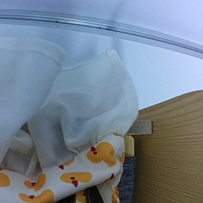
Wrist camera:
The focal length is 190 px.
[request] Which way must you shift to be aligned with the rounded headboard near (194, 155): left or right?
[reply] right
